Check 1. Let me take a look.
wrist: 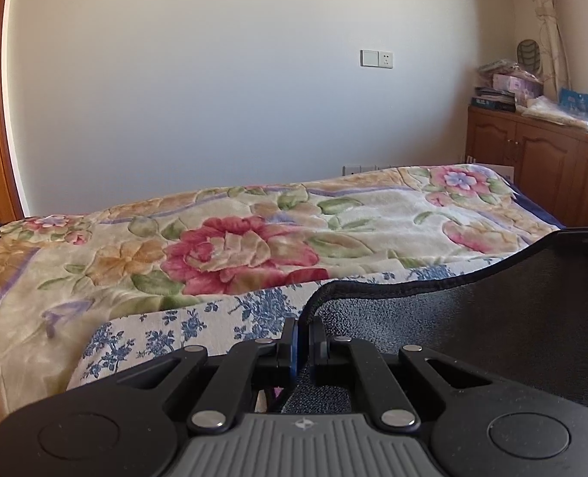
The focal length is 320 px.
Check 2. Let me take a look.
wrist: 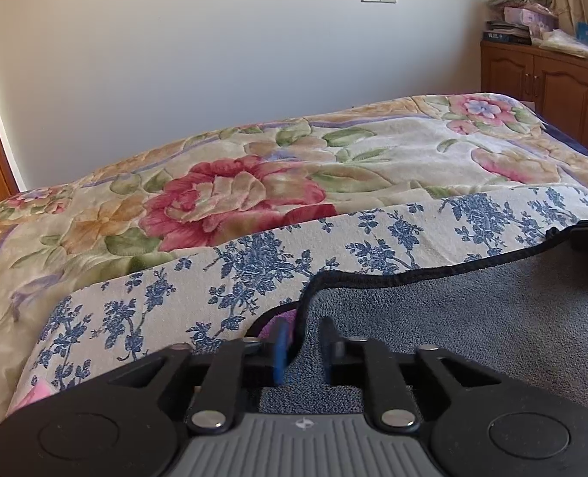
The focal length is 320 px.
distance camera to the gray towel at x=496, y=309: 17.9 cm.
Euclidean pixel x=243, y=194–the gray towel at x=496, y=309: 34.6 cm.
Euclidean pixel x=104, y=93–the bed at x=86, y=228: 109.3 cm.
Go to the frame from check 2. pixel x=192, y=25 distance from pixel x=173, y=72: 22.2 cm.
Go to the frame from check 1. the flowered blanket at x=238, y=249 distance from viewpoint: 54.8 cm.
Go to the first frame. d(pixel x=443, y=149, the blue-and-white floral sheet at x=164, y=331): 172.1 cm.
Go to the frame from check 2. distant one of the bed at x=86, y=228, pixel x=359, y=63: Pixel x=359, y=63.
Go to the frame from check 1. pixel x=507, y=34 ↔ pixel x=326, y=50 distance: 120.0 cm.
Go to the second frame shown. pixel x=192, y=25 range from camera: 107.8 cm.
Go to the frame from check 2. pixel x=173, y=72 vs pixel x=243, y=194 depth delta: 73.8 cm.
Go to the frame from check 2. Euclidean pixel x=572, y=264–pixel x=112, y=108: 157.4 cm.
